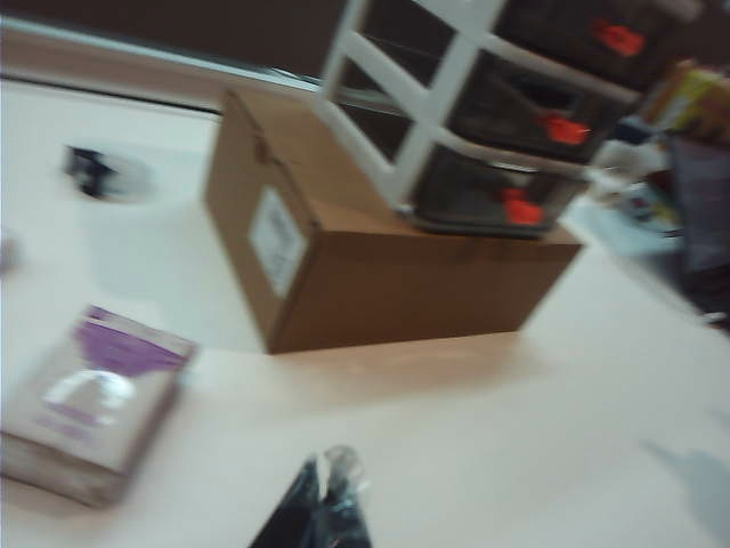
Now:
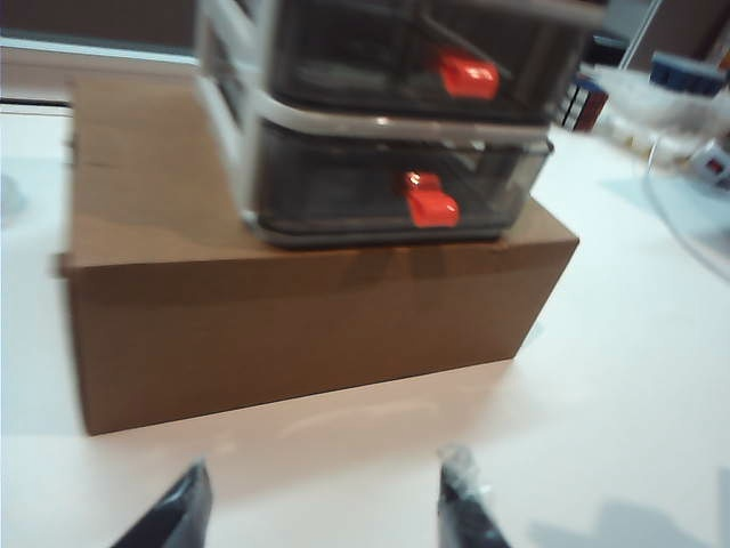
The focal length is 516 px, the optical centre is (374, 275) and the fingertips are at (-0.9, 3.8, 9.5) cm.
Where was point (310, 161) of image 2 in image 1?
[456, 174]
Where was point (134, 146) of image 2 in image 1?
[304, 150]
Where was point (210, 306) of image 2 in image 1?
[378, 266]
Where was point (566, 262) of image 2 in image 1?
[570, 259]
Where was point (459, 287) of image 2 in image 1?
[510, 270]
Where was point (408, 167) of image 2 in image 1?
[505, 183]
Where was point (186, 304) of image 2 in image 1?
[367, 263]
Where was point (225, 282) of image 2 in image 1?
[392, 251]
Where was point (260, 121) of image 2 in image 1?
[434, 145]
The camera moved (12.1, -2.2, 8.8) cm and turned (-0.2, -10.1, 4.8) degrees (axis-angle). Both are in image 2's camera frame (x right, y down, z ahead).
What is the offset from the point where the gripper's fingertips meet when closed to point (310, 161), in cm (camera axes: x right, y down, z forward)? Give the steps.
Match in image 1: (456, 174)
Lens distortion: small
Without the rotation = (456, 174) rotated by (0.2, 10.1, -4.8) degrees = (544, 157)
Disparity in x = 544 − 310 = 234 px
Pixels from centre = 544 − 374 = 170 px
Depth = (focal length × move right − pixels from centre × move ahead) ÷ disparity = (516 × 12.1 − 170 × 8.8) ÷ 234 = (6243.6 − 1496) ÷ 234 = 4747.6 ÷ 234 = 20.3 cm
Right of the camera = (x − centre x) × depth ÷ focal length = (310 − 374) × 20.3 ÷ 516 = -2.5 cm
Down from the camera = (y − centre y) × depth ÷ focal length = (161 − 275) × 20.3 ÷ 516 = -4.5 cm
From the fingertips = (right, down, depth) − fingertips = (-2.5, -4.5, 20.3) − (-0.9, 3.8, 9.5) = (-1.6, -8.3, 10.8) cm
Would closing now pinch that exact spot? no
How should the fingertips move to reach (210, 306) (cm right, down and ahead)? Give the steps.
Match in image 1: (378, 266)
Lens distortion: small
Without the rotation = (378, 266) rotated by (0.2, 10.1, -4.8) degrees = (469, 260)
Disparity in x = 469 − 210 = 259 px
Pixels from centre = 469 − 374 = 95 px
Depth = (focal length × move right − pixels from centre × move ahead) ÷ disparity = (516 × 12.1 − 95 × 8.8) ÷ 259 = (6243.6 − 836) ÷ 259 = 5407.6 ÷ 259 = 20.9 cm
Right of the camera = (x − centre x) × depth ÷ focal length = (210 − 374) × 20.9 ÷ 516 = -6.6 cm
Down from the camera = (y − centre y) × depth ÷ focal length = (306 − 275) × 20.9 ÷ 516 = 1.3 cm
From the fingertips = (right, down, depth) − fingertips = (-6.6, 1.3, 20.9) − (-0.9, 3.8, 9.5) = (-5.7, -2.5, 11.4) cm
Would closing now pinch that exact spot? no
